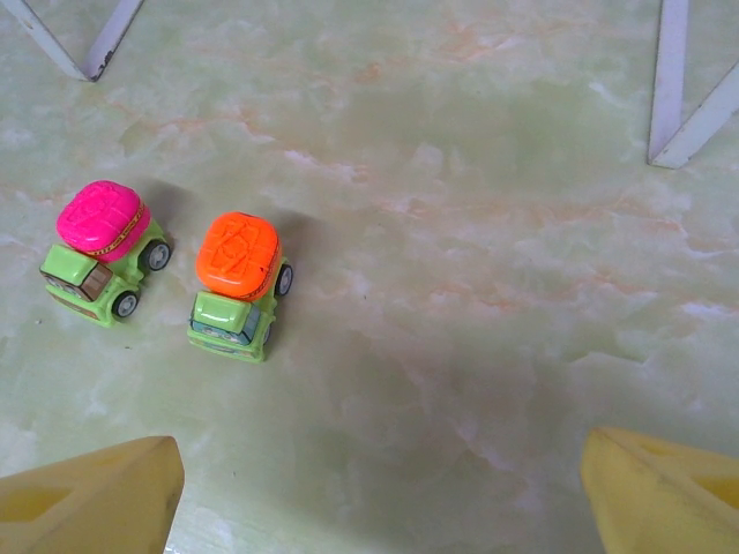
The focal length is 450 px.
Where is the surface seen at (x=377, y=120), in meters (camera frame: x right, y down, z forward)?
(0.002, -0.074, 0.211)

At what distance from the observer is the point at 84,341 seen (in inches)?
7.25

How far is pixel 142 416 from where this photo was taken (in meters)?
0.172

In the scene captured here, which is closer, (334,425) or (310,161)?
(334,425)

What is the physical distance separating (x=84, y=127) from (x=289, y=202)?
117 mm

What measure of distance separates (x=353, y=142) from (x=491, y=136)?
0.063 m

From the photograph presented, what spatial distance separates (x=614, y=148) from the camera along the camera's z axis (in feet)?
0.647

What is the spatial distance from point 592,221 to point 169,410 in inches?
7.34

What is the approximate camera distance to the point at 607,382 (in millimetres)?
164

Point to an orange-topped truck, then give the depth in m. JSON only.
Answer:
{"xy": [237, 283], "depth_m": 0.152}

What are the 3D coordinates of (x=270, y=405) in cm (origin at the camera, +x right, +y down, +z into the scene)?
(-3.9, 4.8, 17.0)

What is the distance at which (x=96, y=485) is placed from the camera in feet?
0.226

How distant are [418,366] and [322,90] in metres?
0.141

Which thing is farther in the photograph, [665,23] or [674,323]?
[665,23]

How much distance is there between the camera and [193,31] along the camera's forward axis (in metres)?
0.239

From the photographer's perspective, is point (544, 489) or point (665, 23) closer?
point (544, 489)

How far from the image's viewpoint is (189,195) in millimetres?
204

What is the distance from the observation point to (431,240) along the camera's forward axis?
188 millimetres

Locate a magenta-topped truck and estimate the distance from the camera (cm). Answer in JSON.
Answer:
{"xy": [104, 249], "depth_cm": 16.5}
